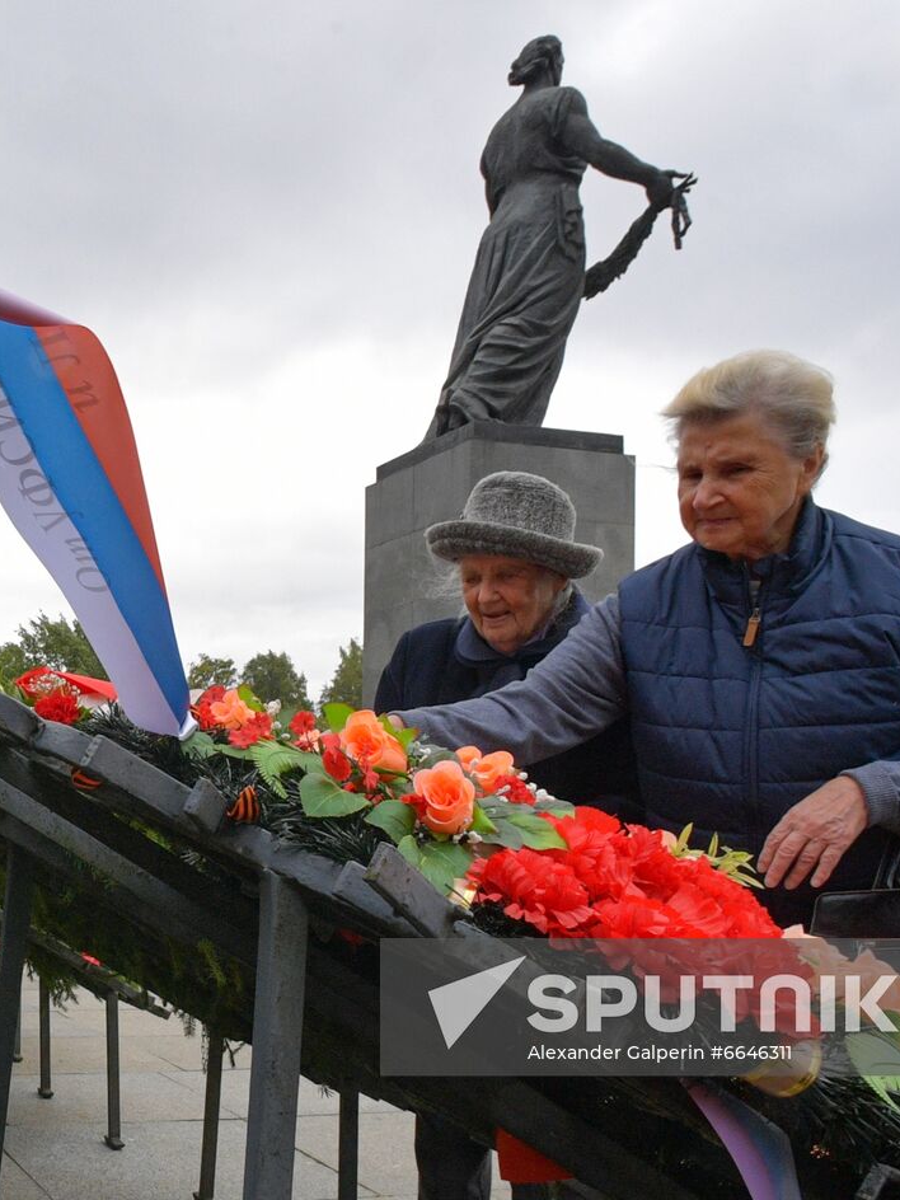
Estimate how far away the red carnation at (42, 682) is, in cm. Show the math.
Opposite edges: (15, 686), (64, 677)
Physical size ≈ 6.5 cm
Size in pixels = sqrt((64 - 15)^2 + (686 - 677)^2) = 50 px
Focal length ≈ 1420 px
Depth = focal length * physical size / size in pixels = 1420 * 6.5 / 50 = 184.6 cm
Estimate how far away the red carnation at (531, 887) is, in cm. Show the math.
Opposite edges: (477, 860), (591, 916)
Physical size ≈ 12.1 cm
Size in pixels = sqrt((591 - 477)^2 + (916 - 860)^2) = 127 px
Depth = focal length * physical size / size in pixels = 1420 * 12.1 / 127 = 135.3 cm
